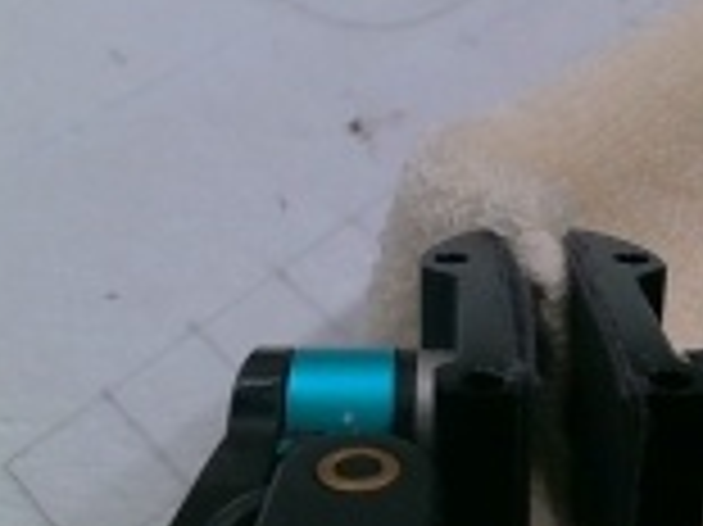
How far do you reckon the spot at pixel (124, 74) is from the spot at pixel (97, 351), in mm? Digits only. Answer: 73
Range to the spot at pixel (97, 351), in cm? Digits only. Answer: 18.0
